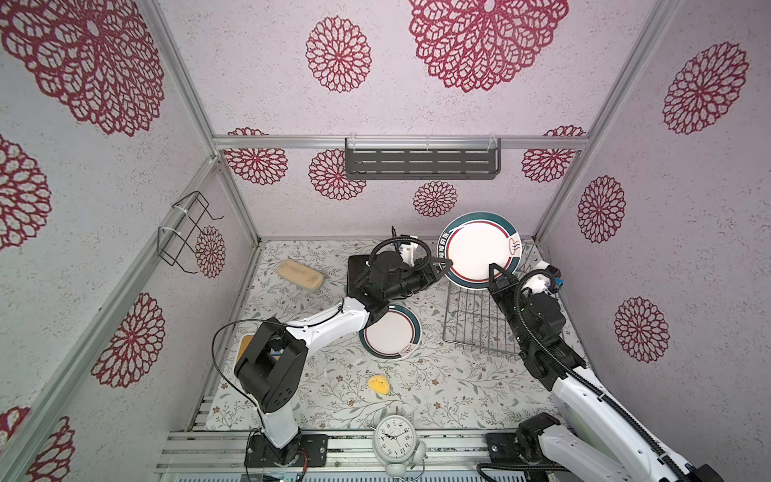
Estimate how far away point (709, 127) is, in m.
0.62
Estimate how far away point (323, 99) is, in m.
0.86
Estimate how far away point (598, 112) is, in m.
0.89
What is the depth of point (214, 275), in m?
0.99
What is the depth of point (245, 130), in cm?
92.7
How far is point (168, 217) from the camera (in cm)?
76.8
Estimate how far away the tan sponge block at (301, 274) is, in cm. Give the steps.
Endpoints: (277, 266), (325, 282)
Physical span ≈ 18.8 cm
Span in the image = √((325 - 277)² + (282 - 266)²) = 51 px
Focal length ≈ 300 px
Depth = focal length · physical span / span in the image = 300 · 18.8 / 51 = 110.6 cm
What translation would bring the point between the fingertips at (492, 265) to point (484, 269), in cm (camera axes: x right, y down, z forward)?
-2.3, 1.1, -0.6
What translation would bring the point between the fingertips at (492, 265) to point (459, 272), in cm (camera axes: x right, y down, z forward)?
-8.0, 1.9, 1.4
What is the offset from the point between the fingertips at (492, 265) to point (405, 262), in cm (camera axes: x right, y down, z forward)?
-21.5, -0.7, 1.0
